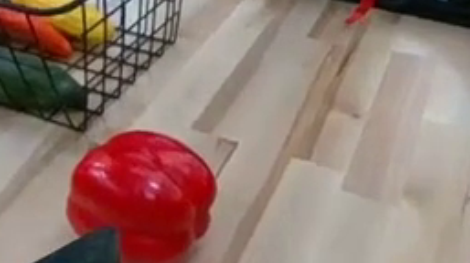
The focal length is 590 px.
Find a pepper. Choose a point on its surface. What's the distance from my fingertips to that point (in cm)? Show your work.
Where the fingertips would meet: pixel (303, 251), depth ≈ 11.0 cm
Pepper: pixel (143, 179), depth ≈ 34.1 cm
Forward = object depth - fingertip depth = 34.1 - 11.0 = 23.1 cm
Right of the fingertips ≈ -7.0 cm
Down from the fingertips ≈ -0.1 cm
Distance = √(forward² + right² + down²) = √(23.1² + (-7.0)² + (-0.1)²) = 24.1 cm
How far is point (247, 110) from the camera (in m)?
0.507
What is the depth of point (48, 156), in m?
0.451
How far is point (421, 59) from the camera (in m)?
0.584
